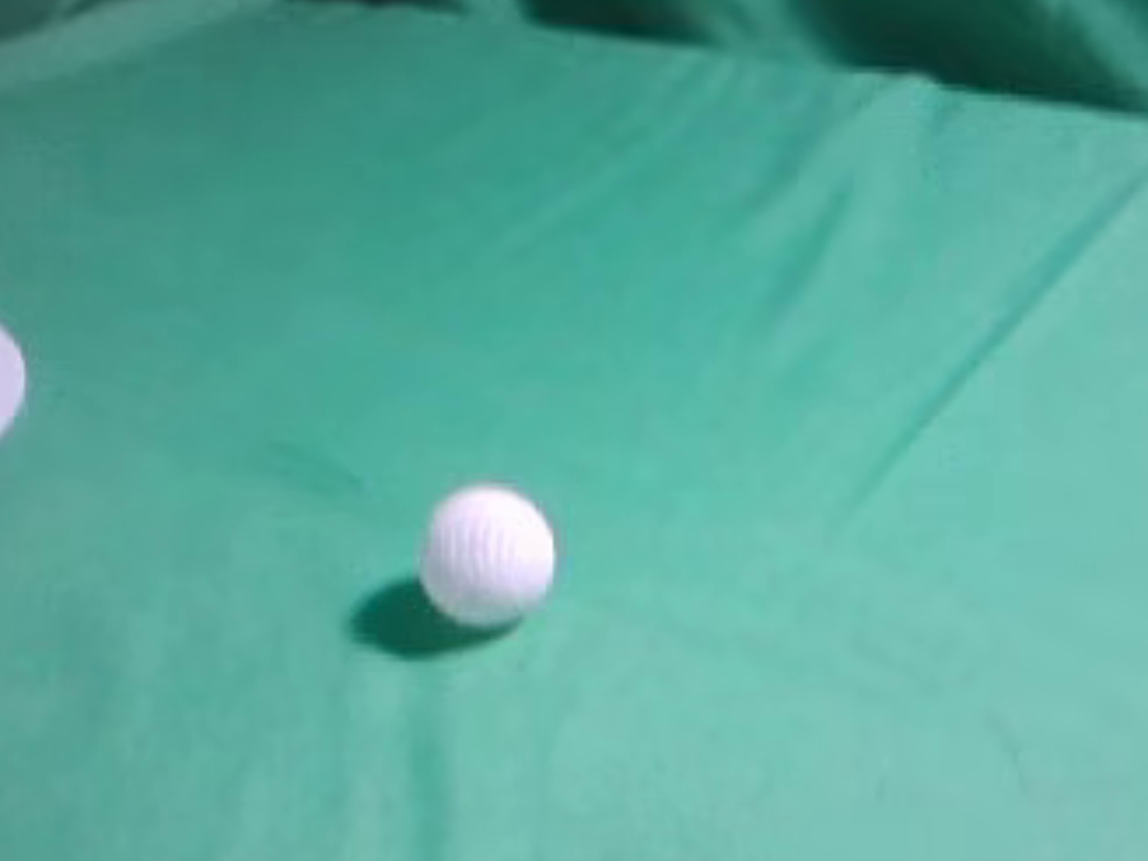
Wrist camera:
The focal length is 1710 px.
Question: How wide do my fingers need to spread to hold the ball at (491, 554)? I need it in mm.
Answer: Probably around 38 millimeters.

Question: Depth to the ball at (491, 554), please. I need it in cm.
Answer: The ball at (491, 554) sits about 48.9 centimeters away.

